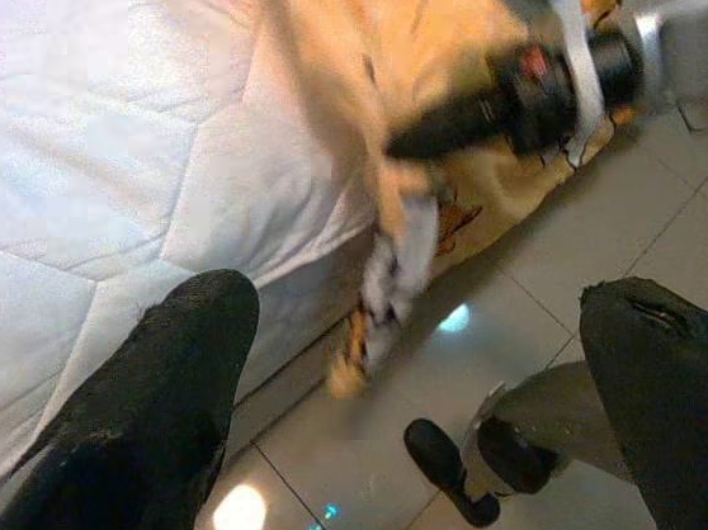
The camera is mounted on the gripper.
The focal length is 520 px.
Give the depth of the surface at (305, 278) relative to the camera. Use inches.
15.8

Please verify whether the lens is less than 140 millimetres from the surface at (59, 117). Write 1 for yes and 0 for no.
0

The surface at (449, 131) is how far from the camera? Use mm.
271

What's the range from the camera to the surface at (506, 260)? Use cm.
97.3

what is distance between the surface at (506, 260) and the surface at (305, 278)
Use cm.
65.8

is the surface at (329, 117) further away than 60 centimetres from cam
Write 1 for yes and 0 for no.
0

